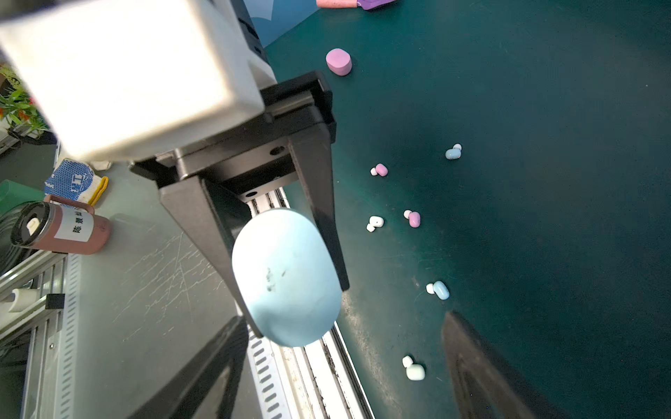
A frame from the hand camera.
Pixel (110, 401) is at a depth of 0.388 meters.
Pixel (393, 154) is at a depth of 0.402 meters.
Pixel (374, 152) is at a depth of 0.413 meters.
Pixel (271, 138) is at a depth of 0.110 meters.
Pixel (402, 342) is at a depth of 0.305 meters.
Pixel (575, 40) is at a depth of 0.382 meters.
